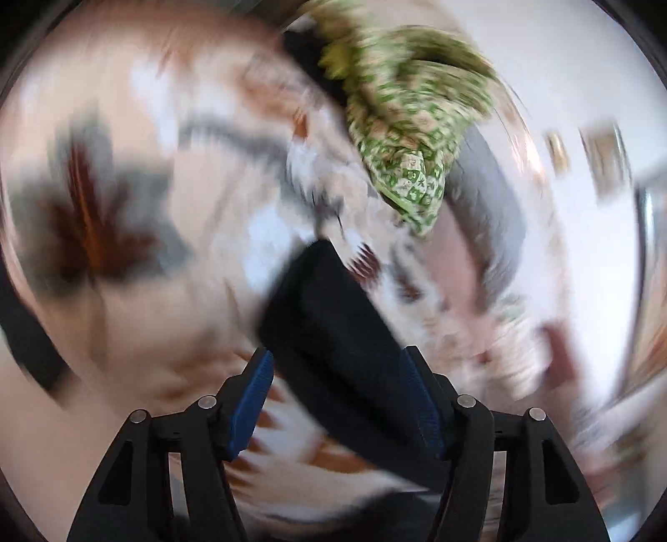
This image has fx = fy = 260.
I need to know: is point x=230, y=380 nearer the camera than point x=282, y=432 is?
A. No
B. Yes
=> B
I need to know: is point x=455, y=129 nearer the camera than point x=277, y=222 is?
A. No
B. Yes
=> A
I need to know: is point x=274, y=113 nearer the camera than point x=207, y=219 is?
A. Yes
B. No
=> B
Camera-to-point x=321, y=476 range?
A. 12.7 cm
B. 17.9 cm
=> B
